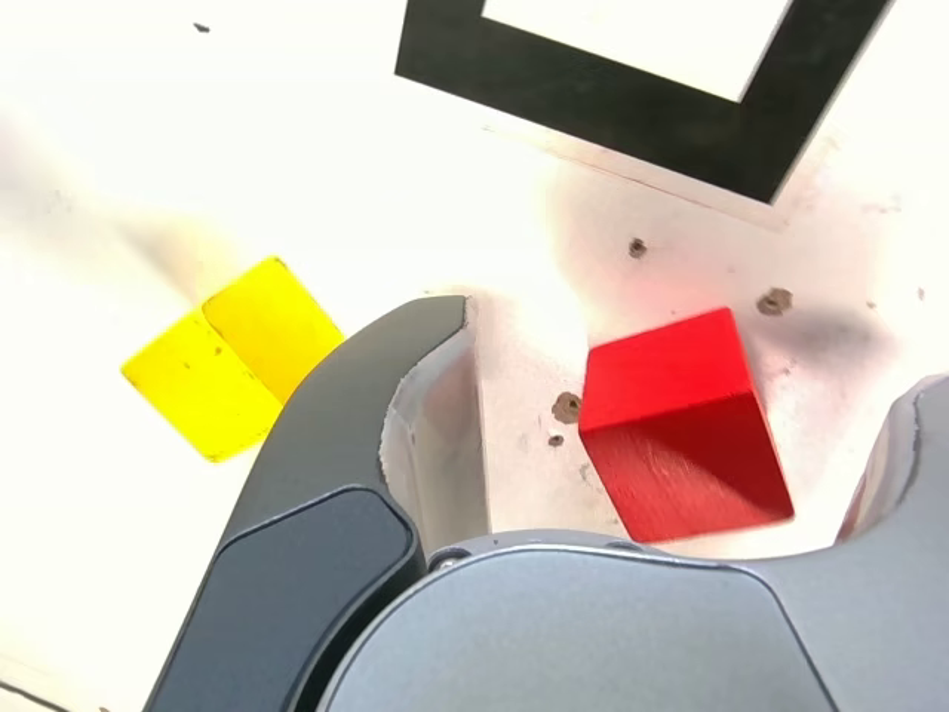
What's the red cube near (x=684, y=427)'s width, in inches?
1.5in
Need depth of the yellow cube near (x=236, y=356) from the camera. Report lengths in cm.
15.0cm
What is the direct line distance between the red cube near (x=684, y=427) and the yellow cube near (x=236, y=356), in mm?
112mm
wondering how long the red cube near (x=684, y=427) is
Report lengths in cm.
5.4cm
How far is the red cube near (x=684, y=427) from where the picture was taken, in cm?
12.8cm
